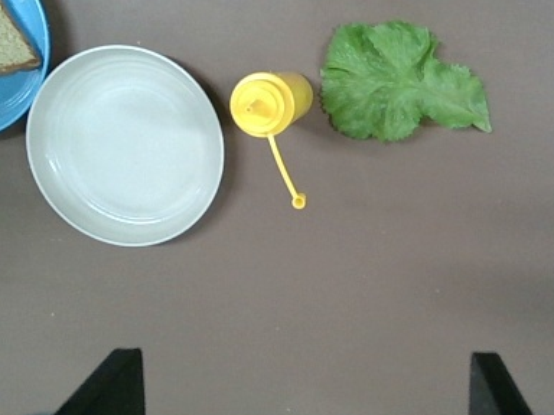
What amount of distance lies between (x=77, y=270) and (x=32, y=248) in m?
0.053

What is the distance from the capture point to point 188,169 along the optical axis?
1.864ft

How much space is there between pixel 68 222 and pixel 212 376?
0.736 ft

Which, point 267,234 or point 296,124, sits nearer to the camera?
point 296,124

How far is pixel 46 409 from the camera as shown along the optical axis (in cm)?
68.9

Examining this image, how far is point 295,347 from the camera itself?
0.609m

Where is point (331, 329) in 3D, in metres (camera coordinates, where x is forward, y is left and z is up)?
(0.595, -0.058, -0.127)

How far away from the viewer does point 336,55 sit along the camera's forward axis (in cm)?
50.2

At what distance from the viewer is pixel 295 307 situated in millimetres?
596

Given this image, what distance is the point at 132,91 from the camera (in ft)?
1.841

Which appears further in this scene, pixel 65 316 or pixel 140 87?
pixel 65 316

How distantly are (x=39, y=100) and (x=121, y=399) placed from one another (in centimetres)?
48.3

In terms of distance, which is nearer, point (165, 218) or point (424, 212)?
point (424, 212)

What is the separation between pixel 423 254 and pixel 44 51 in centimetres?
42.4

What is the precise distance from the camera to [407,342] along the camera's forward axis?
582 millimetres

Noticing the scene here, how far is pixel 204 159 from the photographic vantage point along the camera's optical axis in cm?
56.0

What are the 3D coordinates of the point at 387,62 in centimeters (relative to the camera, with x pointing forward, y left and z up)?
(49.7, -10.1, 13.3)

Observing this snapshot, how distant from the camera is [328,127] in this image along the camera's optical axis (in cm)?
53.9

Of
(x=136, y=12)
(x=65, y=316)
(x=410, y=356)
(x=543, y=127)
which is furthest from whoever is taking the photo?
(x=65, y=316)

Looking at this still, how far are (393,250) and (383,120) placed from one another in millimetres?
134

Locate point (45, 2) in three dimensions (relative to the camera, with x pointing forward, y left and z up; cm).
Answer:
(56.5, 22.7, 20.3)

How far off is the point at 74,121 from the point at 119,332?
0.763 ft

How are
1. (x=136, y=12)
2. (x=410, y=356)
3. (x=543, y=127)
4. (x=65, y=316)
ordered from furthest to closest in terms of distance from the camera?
1. (x=65, y=316)
2. (x=410, y=356)
3. (x=136, y=12)
4. (x=543, y=127)
